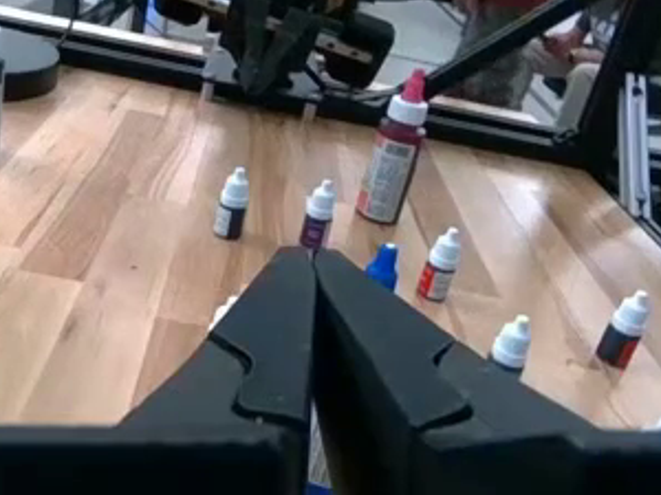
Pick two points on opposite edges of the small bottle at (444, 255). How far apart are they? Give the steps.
Physical size ≈ 4.2 cm
Edges: (428, 297), (455, 230)
Size in pixels = √((455 − 428)² + (297 − 230)²) = 72 px
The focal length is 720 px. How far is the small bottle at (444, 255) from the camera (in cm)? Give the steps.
Depth = focal length × physical size / size in pixels = 720 × 4.2 / 72 = 42.0 cm
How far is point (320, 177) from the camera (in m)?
0.535
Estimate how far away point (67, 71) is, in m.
0.630
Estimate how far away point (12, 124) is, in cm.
51.3
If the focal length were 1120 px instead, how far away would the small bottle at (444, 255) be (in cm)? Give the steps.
Depth = focal length × physical size / size in pixels = 1120 × 4.2 / 72 = 65.3 cm
